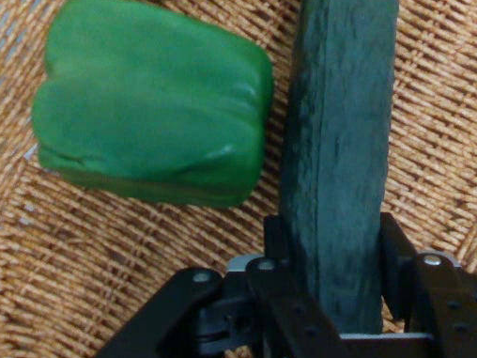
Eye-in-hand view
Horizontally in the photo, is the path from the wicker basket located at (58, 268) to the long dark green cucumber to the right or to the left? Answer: right
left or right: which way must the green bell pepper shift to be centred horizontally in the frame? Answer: right
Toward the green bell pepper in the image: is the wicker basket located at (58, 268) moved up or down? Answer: up
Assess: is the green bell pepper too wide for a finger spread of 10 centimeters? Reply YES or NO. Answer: NO
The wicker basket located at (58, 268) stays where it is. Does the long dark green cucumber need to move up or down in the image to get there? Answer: down
